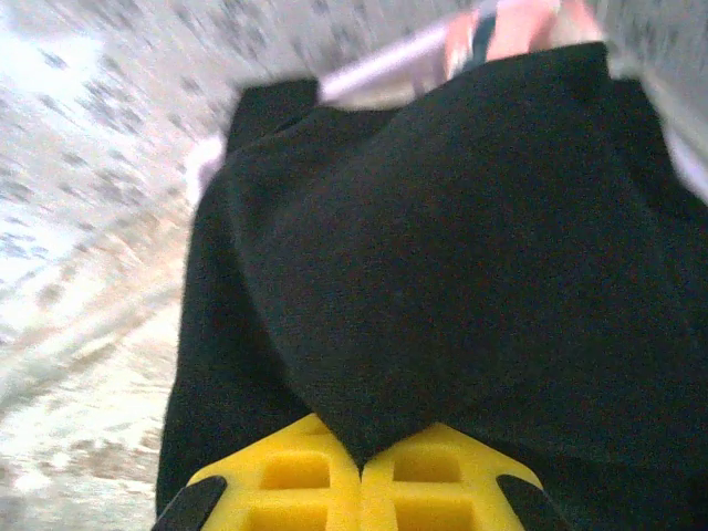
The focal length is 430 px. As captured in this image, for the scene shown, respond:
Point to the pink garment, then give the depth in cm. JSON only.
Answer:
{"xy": [519, 23], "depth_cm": 21.8}

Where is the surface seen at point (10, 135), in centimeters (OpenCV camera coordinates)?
(-25.3, -9.6, 31.4)

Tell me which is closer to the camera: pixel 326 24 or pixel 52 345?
pixel 326 24

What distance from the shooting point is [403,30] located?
0.355 m

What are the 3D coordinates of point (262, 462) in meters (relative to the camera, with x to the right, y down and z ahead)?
(-0.015, 0.031, 0.068)

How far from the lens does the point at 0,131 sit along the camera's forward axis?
30.9 centimetres

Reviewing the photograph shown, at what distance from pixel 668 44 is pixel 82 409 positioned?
0.543 meters

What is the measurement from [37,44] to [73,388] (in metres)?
0.268

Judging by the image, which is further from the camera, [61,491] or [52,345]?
[52,345]

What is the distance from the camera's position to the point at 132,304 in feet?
1.247

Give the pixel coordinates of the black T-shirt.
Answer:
(464,243)

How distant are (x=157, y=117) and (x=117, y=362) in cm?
20.6

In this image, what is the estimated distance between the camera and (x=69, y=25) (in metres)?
0.270

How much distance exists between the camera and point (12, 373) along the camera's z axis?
15.69 inches

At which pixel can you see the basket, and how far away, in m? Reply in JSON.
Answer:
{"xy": [377, 69], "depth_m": 0.277}

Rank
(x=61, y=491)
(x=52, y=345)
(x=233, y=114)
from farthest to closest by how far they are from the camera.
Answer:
1. (x=52, y=345)
2. (x=61, y=491)
3. (x=233, y=114)

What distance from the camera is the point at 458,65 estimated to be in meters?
0.240

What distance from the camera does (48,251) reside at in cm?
42.1

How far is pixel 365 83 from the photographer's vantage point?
0.924 ft

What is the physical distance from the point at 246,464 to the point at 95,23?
316 millimetres
